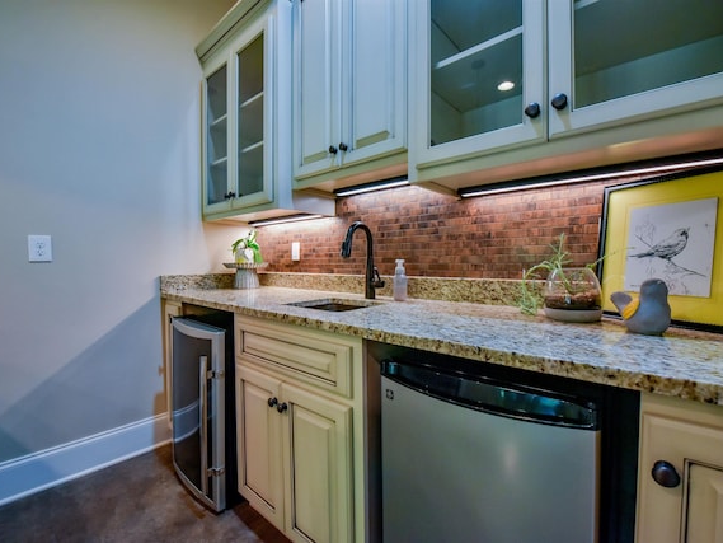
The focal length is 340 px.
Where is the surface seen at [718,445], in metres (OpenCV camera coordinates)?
(0.55, 0.27, 0.50)

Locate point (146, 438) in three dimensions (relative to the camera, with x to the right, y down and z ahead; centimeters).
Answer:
(-125, 97, 199)

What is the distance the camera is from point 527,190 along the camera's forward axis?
1.27 metres

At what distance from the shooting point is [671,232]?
887mm

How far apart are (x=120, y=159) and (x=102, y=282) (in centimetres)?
69

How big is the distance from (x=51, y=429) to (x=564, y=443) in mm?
2259

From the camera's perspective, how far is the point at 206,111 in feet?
7.13

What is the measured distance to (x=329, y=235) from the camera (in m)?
1.98

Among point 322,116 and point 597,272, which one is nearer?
point 597,272

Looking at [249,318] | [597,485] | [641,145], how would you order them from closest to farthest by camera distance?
[597,485]
[641,145]
[249,318]

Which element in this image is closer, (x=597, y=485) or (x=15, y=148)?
(x=597, y=485)

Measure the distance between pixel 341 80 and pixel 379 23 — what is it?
252 millimetres

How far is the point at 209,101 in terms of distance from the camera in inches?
85.8

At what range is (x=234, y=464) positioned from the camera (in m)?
1.49

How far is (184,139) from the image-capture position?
2.14m

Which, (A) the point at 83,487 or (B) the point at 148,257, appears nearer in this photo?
(A) the point at 83,487

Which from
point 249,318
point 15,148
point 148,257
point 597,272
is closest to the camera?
point 597,272

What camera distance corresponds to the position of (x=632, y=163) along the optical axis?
1.02 meters

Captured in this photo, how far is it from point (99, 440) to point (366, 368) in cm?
178

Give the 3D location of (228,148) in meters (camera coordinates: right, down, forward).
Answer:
(-0.78, -0.72, 1.98)

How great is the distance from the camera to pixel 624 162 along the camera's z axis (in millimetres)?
1021

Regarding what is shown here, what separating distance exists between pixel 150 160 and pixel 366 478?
80.9 inches

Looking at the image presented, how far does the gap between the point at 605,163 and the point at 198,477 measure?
1998mm
